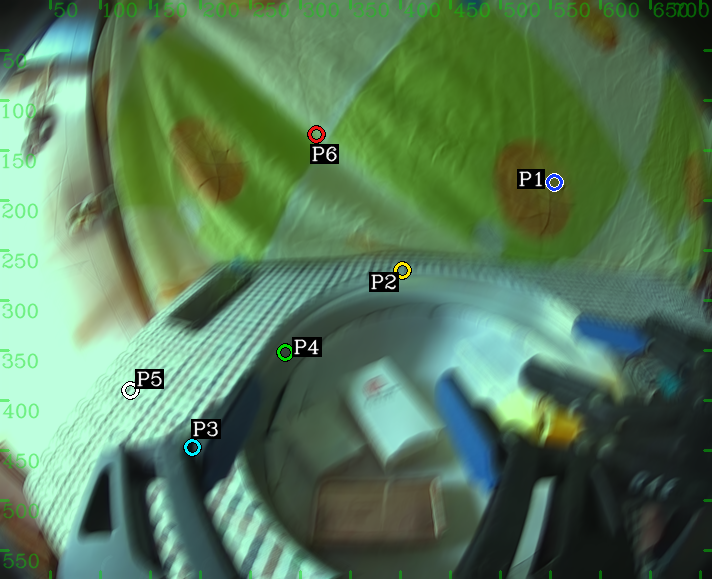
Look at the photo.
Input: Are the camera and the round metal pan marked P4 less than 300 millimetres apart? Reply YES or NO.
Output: YES
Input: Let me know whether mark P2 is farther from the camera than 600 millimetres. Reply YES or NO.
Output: NO
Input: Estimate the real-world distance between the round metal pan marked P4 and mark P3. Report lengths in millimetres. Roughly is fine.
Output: 146 millimetres
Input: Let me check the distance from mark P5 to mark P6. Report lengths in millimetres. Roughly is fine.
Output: 414 millimetres
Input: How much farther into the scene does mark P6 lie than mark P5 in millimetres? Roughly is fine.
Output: 109 millimetres
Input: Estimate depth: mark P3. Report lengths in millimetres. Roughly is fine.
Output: 61 millimetres
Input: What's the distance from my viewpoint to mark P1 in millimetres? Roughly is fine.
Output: 295 millimetres
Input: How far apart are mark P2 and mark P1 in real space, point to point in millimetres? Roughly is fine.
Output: 304 millimetres
